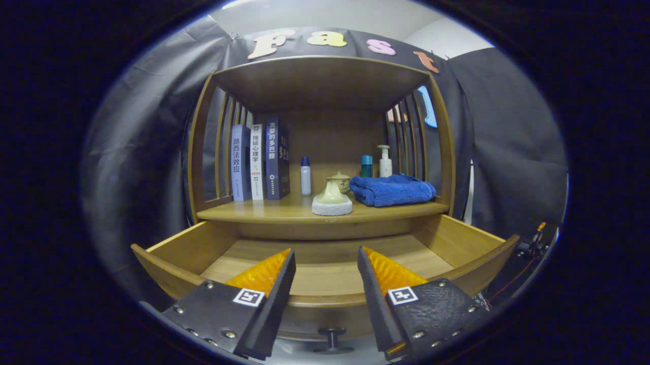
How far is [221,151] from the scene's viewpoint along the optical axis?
357 millimetres

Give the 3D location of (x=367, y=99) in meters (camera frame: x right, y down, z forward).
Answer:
(0.132, -0.356, 0.487)

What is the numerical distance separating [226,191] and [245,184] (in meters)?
0.061

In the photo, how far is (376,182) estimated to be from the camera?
1.204ft

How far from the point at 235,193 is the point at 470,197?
1325mm

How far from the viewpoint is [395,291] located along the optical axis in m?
0.066

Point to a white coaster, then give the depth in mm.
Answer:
(332,210), 280 mm

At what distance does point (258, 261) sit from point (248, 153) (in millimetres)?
346

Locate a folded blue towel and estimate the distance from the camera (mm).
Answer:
(392, 190), 326 mm

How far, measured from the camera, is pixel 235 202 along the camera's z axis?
1.336 ft

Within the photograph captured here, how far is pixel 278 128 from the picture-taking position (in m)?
0.438

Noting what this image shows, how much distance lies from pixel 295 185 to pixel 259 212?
315mm

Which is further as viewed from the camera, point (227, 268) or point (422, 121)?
point (422, 121)

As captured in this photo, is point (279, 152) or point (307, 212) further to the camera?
point (279, 152)

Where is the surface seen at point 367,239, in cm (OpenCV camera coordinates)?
(10.3, 15.5, 42.5)

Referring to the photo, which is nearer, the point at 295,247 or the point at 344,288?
the point at 344,288

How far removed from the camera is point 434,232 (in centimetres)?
31.4

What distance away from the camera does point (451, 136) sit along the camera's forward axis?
10.61 inches

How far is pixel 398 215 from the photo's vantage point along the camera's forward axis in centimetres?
28.5
